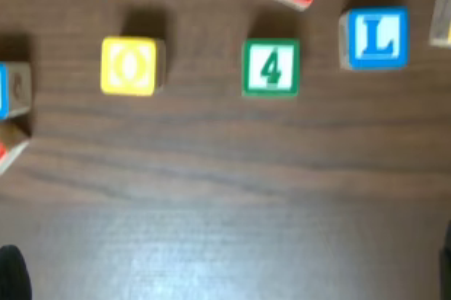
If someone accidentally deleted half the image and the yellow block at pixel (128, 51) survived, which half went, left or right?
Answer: right
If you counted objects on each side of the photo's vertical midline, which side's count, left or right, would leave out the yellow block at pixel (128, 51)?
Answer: right
